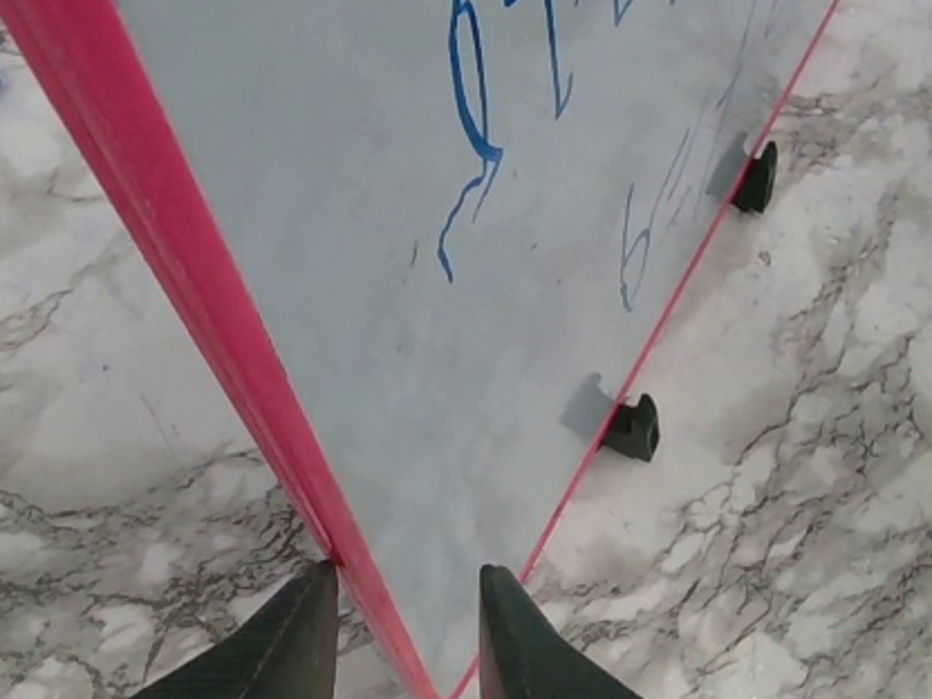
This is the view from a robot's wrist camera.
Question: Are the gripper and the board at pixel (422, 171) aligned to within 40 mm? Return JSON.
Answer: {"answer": false}

